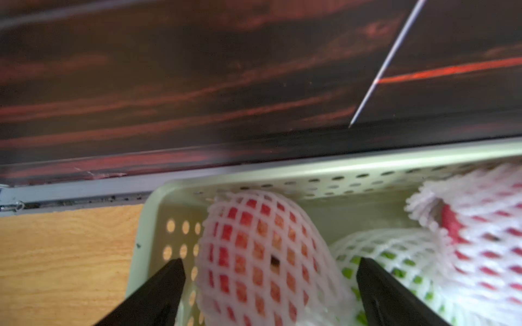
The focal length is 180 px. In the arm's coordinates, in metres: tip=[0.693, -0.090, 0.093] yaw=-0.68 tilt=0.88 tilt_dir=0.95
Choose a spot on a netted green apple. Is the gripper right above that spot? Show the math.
Netted green apple: at (395, 250)
Spot straight below the gripper: (267, 268)
Gap right in the image ≈ 0.074 m
Gap up in the image ≈ 0.007 m
Image right, in the arm's axes = (cos(yaw), sin(yaw)) = (cos(-0.68), sin(-0.68)) = (0.778, -0.629)
Image up, in the arm's axes = (-sin(yaw), cos(yaw)) = (0.629, 0.778)
Move = gap right × image right + gap up × image up = 0.074 × (0.778, -0.629) + 0.007 × (0.629, 0.778) = (0.062, -0.041) m
New position = tip + move = (0.693, -0.090) + (0.062, -0.041) = (0.755, -0.131) m
Length of the move = √(0.062² + (-0.041)²) = 0.074 m
Lined up (within 0.02 m)? 0.074 ≥ 0.02, so no
